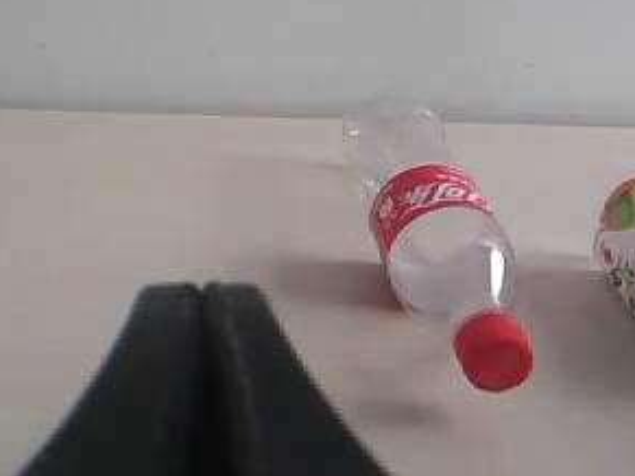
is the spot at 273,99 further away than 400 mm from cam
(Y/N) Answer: Y.
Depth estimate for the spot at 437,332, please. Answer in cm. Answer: Roughly 53.0 cm.
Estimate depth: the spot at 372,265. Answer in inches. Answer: Maybe 22.8 in.
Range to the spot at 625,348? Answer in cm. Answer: 54.6 cm, roughly.
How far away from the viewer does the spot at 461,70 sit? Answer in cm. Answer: Looks like 76.0 cm.
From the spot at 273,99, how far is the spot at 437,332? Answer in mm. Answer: About 258 mm, straight-line.
